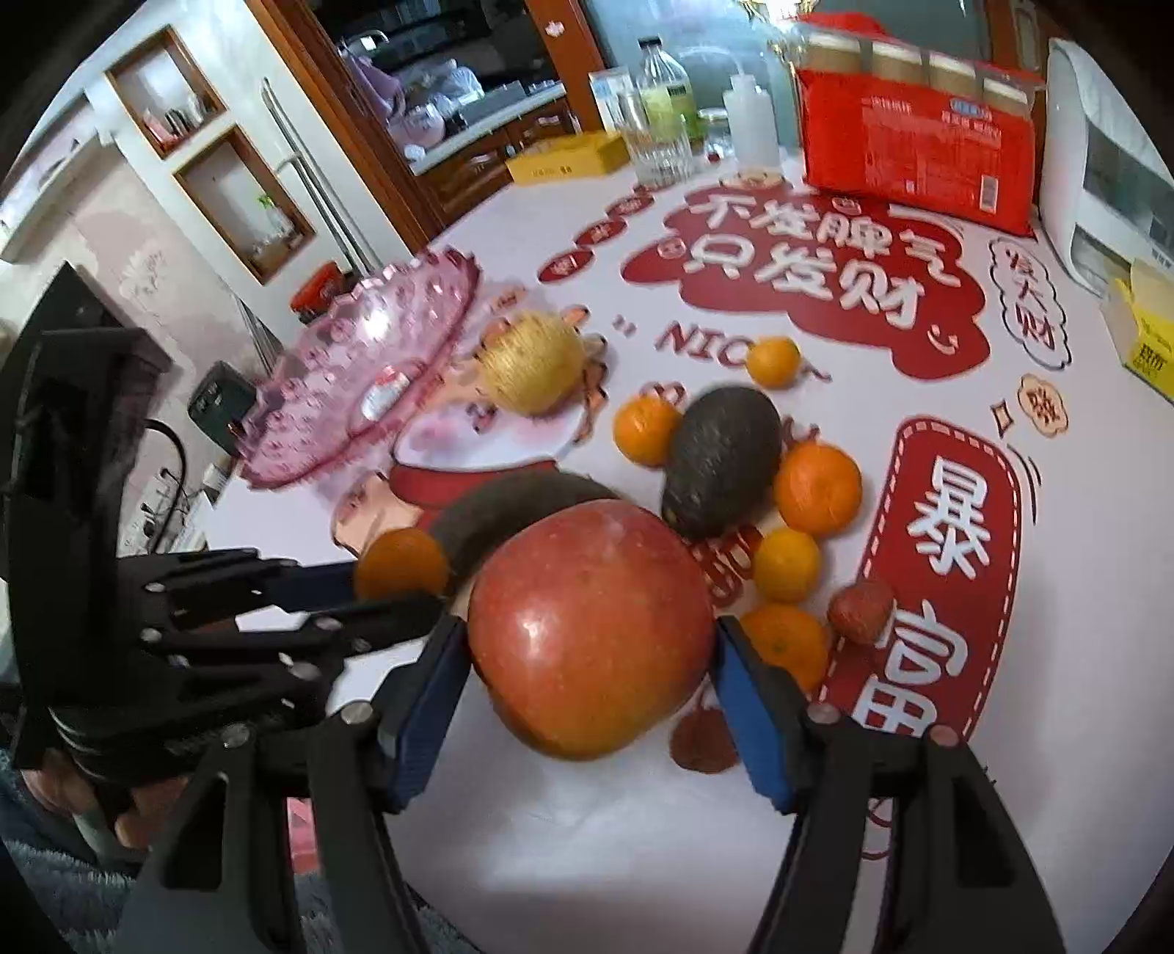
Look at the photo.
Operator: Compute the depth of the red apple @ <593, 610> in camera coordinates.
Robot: 89 millimetres.
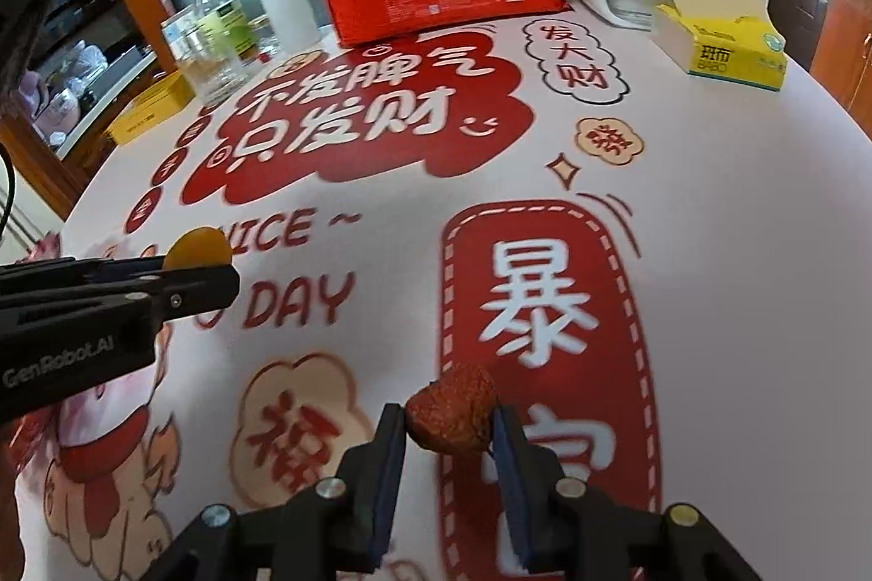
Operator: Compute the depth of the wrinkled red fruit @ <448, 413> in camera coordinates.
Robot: 117 millimetres.
